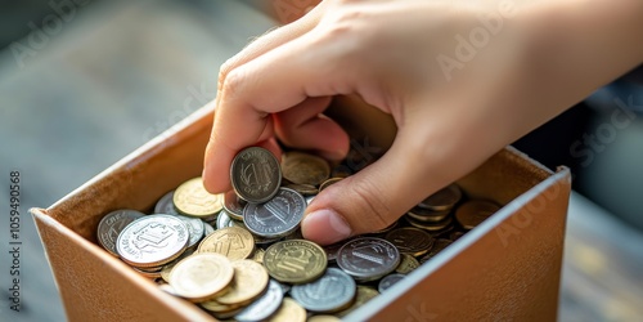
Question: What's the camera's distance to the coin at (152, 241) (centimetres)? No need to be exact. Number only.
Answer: 45

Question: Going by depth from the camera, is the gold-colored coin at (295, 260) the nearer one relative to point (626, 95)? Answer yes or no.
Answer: Yes.

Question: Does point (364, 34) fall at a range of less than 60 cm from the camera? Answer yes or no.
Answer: Yes.

